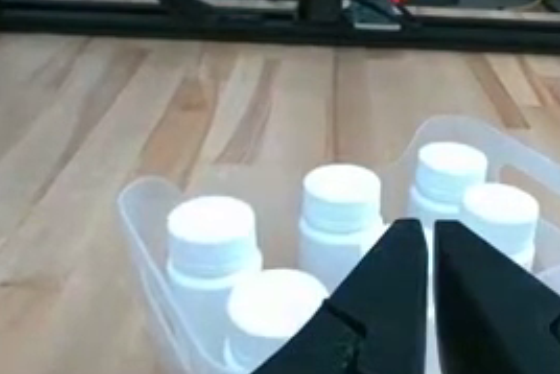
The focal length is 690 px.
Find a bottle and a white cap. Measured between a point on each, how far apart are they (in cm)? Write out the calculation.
Bottle: at (500, 209), depth ≈ 30.2 cm
White cap: at (343, 187), depth ≈ 31.9 cm
Gap across the image ≈ 7.1 cm
Depth gap = 31.9 − 30.2 = 1.7 cm
Distance = √(gap across the image² + depth gap²) = √(7.1² + 1.7²) = 7.3 cm
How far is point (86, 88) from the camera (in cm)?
60.1
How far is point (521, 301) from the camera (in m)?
0.08
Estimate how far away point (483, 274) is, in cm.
8.4
